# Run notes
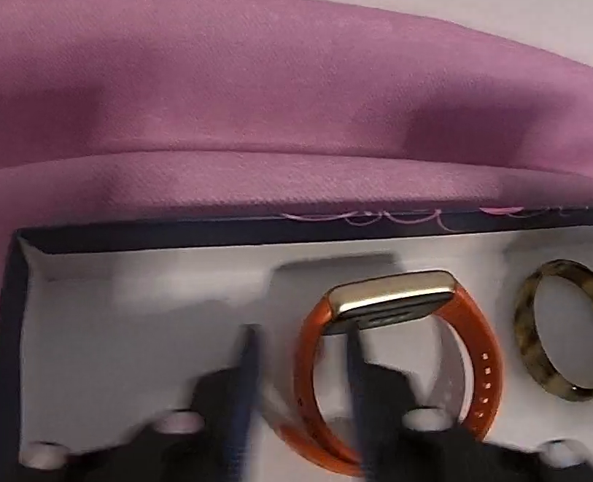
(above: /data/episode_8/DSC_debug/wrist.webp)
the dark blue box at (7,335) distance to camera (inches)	3.9
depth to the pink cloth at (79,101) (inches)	6.6
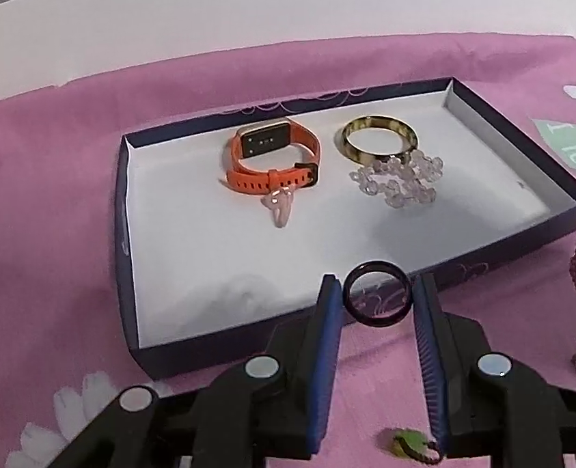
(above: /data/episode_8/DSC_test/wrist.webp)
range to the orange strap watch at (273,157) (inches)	12.7
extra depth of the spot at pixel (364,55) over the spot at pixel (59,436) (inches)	8.7
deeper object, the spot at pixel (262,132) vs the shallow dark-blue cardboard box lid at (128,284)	spot at pixel (262,132)
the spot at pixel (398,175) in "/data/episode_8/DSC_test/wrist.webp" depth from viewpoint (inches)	11.7
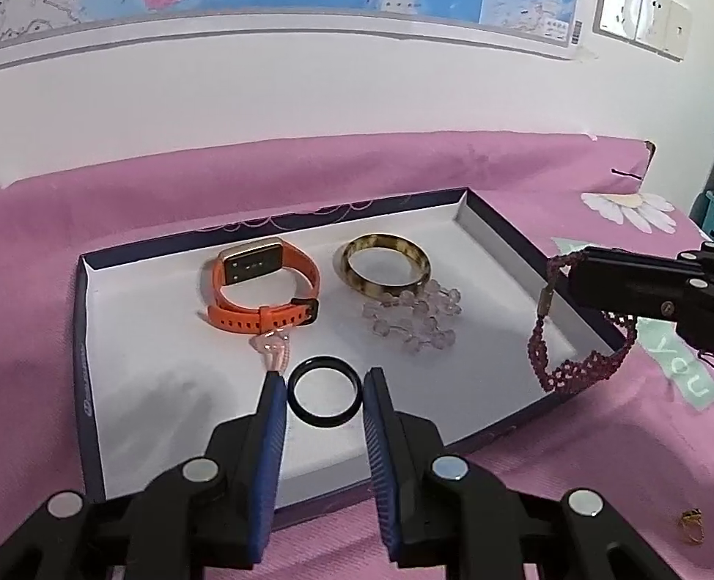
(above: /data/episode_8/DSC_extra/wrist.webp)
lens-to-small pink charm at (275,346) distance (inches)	9.7
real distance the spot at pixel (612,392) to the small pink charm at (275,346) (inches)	8.5
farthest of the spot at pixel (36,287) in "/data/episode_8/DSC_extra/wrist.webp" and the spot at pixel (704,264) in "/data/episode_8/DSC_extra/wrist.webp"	spot at pixel (36,287) in "/data/episode_8/DSC_extra/wrist.webp"
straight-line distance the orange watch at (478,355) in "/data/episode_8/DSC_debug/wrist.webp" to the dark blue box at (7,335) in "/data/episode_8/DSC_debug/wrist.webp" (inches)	5.6
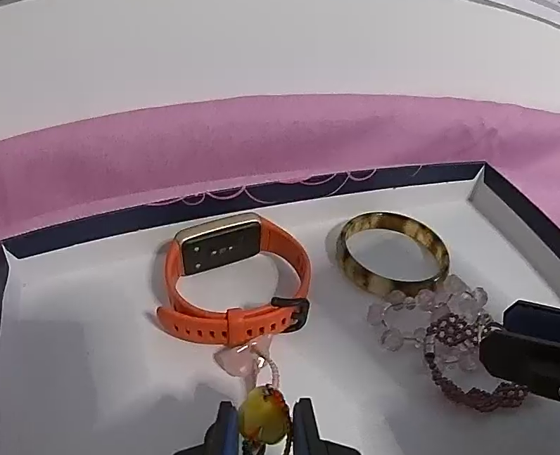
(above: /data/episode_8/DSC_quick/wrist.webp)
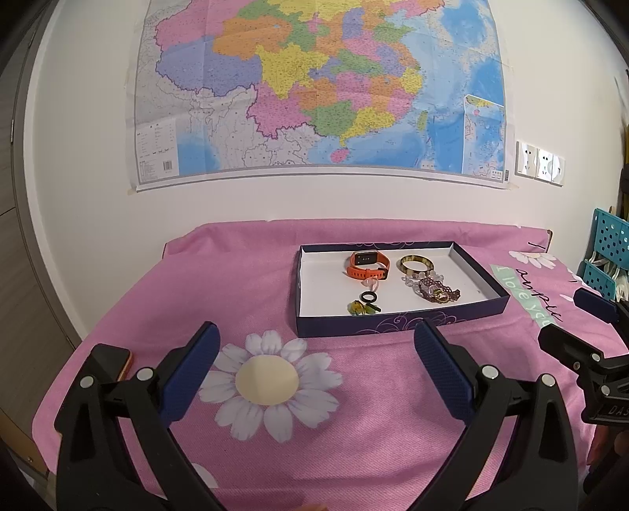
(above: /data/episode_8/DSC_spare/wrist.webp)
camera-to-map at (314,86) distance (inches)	15.3
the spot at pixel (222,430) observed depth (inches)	6.1
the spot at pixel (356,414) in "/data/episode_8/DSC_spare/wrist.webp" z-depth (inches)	6.9
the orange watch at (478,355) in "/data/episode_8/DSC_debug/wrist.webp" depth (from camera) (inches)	5.4
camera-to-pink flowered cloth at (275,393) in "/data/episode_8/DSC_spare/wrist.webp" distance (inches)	7.8
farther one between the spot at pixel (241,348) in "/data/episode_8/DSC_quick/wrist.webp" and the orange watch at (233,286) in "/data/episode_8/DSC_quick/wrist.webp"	orange watch at (233,286) in "/data/episode_8/DSC_quick/wrist.webp"
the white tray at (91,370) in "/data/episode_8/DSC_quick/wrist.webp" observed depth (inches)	6.4
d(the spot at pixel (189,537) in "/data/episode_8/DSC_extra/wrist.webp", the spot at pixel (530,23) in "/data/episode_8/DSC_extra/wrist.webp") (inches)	19.5
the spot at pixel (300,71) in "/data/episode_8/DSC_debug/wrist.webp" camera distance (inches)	7.0
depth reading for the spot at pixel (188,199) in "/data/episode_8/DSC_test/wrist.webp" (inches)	11.6
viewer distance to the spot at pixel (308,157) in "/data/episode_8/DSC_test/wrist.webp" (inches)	12.6
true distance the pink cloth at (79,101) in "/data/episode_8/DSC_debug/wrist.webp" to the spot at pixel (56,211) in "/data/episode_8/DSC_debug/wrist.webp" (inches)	2.4
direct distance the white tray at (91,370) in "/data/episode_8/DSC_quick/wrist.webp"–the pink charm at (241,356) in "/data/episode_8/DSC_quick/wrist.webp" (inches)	2.5
